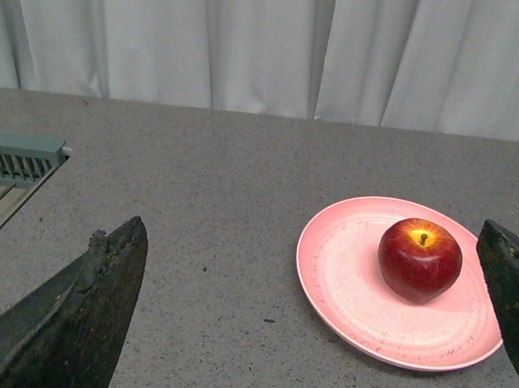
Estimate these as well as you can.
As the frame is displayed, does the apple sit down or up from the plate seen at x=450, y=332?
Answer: up
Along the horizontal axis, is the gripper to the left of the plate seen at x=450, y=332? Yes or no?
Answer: yes
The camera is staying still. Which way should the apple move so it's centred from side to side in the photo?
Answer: left
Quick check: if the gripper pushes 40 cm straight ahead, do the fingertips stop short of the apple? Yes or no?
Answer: no
